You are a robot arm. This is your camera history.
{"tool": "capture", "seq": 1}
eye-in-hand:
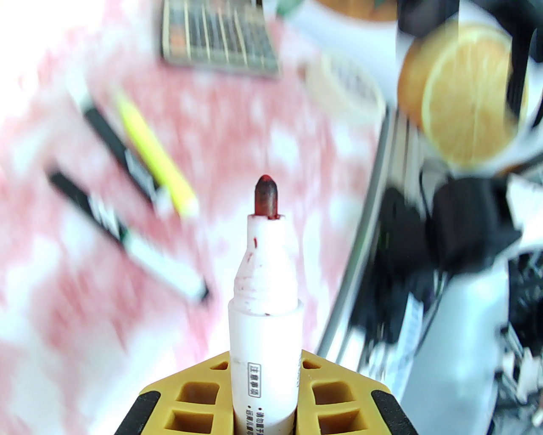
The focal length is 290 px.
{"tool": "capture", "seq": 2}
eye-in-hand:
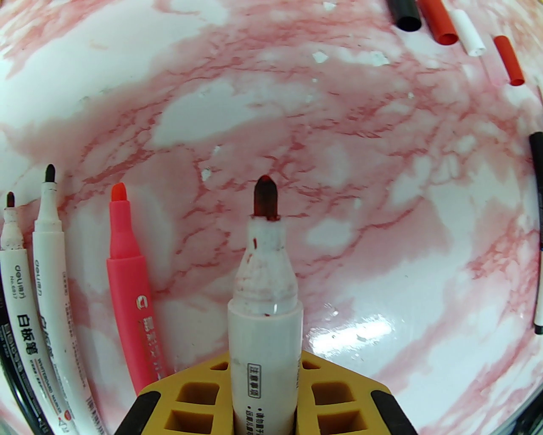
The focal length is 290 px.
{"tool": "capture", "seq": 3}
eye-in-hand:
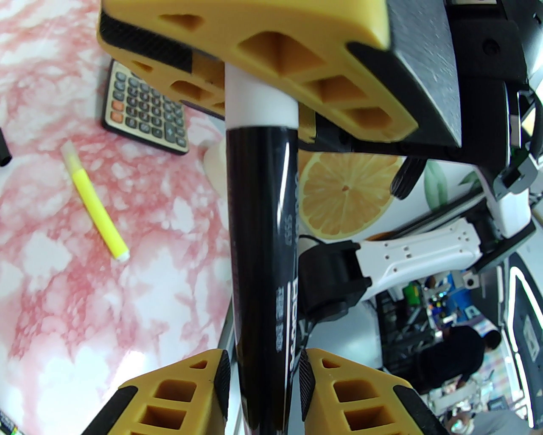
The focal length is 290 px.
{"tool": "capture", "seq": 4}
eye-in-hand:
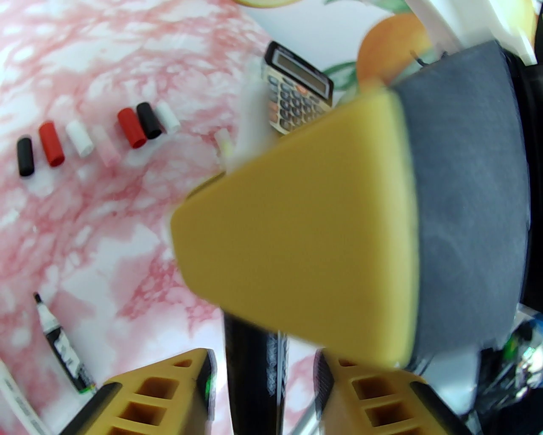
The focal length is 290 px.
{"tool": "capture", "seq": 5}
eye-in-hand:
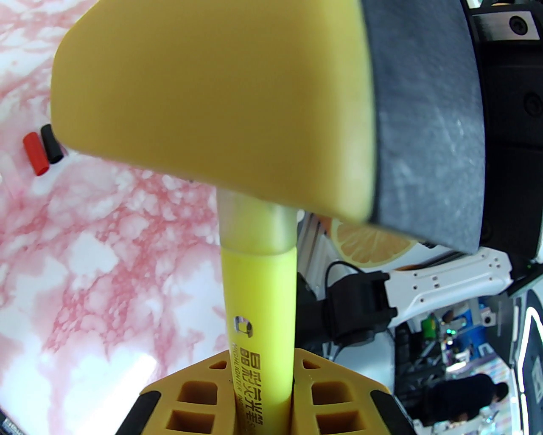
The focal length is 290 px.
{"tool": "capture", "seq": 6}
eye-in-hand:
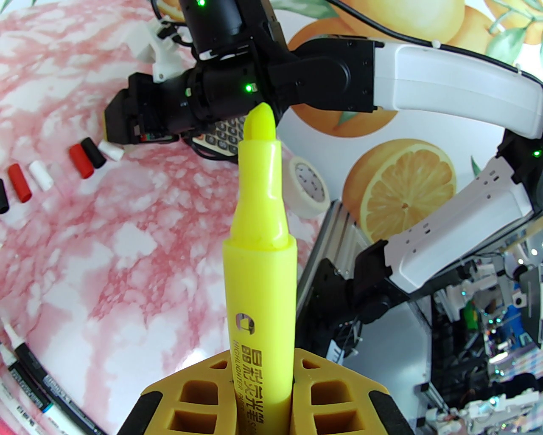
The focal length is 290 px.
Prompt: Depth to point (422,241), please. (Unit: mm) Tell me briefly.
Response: The camera is 281 mm from point (422,241).

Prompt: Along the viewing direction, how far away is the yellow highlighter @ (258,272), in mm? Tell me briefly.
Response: 52 mm from the camera.

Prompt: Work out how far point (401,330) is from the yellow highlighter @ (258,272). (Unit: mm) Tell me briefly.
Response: I'd say 713 mm.

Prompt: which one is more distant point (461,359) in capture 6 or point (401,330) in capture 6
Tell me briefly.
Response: Point (461,359) in capture 6, I'd say.

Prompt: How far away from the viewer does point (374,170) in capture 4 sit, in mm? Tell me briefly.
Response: 27 mm, roughly.

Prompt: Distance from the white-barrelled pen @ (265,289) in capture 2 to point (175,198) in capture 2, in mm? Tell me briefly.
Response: The distance is about 64 mm.

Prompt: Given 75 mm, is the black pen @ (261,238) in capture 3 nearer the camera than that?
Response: yes

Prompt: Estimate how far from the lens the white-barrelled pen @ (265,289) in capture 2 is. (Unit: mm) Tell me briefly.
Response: The white-barrelled pen @ (265,289) in capture 2 sits about 50 mm away.

